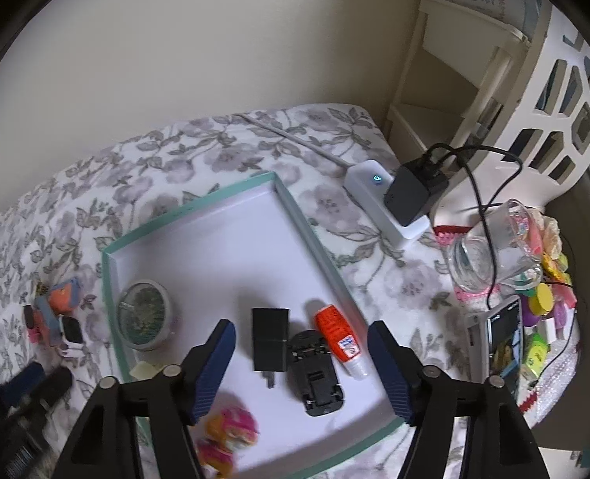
[request] From where this photo was taken, how far away is the surface at (230, 205)? Reply in plain English.
[reply] Judging by eye, the surface at (230, 205) is 10.9 in from the camera.
[request] From where this photo was taken, how far away is the surface at (326, 220)? Reply in plain English.
[reply] Judging by eye, the surface at (326, 220) is 10.8 in from the camera.
[request] From where this photo was taken, how far away is the surface at (468, 93)? Reply in plain English.
[reply] Judging by eye, the surface at (468, 93) is 15.2 in from the camera.
[request] From where this photo was taken, how far away is the surface at (351, 57)? Reply in plain English.
[reply] Judging by eye, the surface at (351, 57) is 13.4 in from the camera.
[request] From where this photo was taken, how far away is the surface at (229, 95)? Reply in plain English.
[reply] Judging by eye, the surface at (229, 95) is 14.4 in from the camera.
[request] From where this photo was taken, how far away is the surface at (189, 273)? Reply in plain English.
[reply] Judging by eye, the surface at (189, 273) is 9.3 in from the camera.
